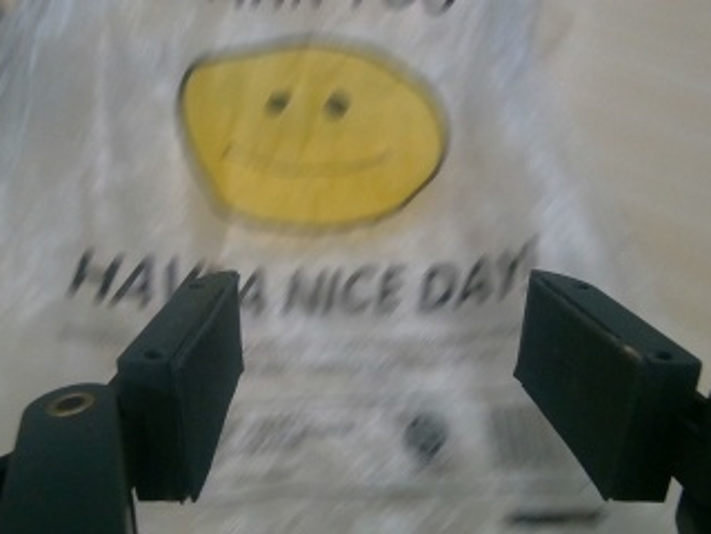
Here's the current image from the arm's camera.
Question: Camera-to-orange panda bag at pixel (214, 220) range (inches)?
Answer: Not in the image.

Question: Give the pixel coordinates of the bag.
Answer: (312, 223)

